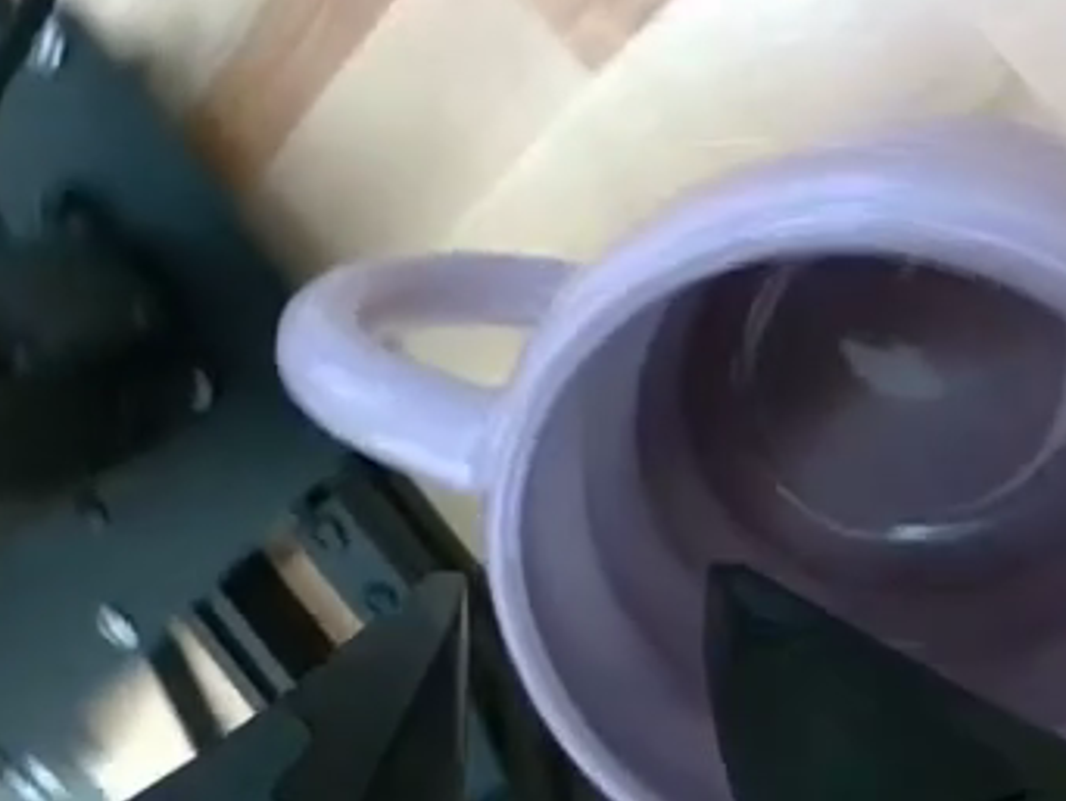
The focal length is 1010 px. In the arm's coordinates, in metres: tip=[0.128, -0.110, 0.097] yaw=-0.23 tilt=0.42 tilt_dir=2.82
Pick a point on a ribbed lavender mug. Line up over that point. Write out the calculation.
Ribbed lavender mug: pixel (902, 384)
Going straight down, the gripper lands at: (743, 402)
Error right in the picture: about 0.027 m
Error up in the picture: about 0.005 m
Picture right, in the arm's axes = (cos(yaw), sin(yaw)) = (cos(-0.23), sin(-0.23)) = (0.974, -0.228)
Picture up, in the arm's axes = (-sin(yaw), cos(yaw)) = (0.228, 0.974)
Move = error right * picture right + error up * picture up = 0.027 * (0.974, -0.228) + 0.005 * (0.228, 0.974) = (0.027, -0.001) m
New position = tip + move = (0.128, -0.110) + (0.027, -0.001) = (0.155, -0.111) m
Length of the move = sqrt(0.027^2 + (-0.001)^2) = 0.027 m
Lined up before the move (within 0.02 m)? 0.027 >= 0.02, so no
